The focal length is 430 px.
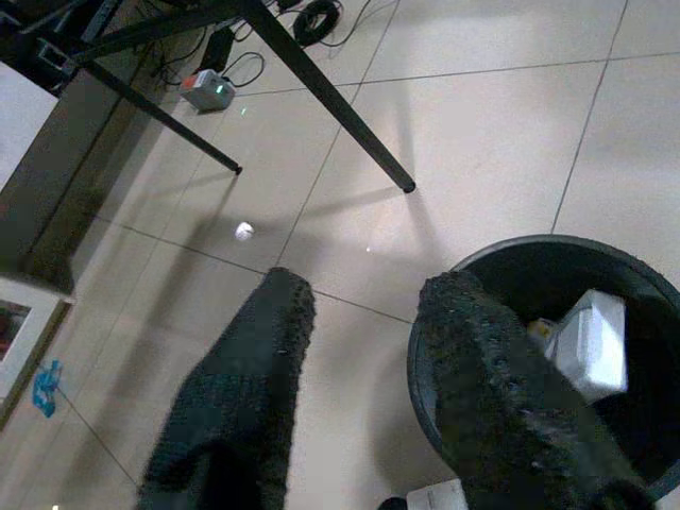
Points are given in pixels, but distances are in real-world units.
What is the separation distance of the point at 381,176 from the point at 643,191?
1.494ft

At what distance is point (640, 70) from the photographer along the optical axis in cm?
69.6

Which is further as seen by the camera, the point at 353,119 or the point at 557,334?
the point at 353,119

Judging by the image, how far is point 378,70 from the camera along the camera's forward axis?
104.2 centimetres

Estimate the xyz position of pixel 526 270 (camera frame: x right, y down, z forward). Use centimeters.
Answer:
(20.4, 2.1, 47.2)

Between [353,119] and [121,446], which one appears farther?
[121,446]

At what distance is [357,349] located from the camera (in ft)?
2.538

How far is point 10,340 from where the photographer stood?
1.385 metres

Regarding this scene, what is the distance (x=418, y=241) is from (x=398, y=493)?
412 millimetres

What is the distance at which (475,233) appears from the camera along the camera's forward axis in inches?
29.01

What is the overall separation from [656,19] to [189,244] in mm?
1131

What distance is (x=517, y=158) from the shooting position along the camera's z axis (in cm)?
75.1

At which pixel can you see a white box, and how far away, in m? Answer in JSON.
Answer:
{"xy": [589, 343], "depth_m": 0.390}

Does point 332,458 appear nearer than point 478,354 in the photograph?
No

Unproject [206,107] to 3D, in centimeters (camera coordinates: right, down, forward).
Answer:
(-45.8, -48.7, 145.8)

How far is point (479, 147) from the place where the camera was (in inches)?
31.50

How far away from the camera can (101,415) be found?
112.4cm

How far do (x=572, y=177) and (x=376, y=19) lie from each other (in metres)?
0.720
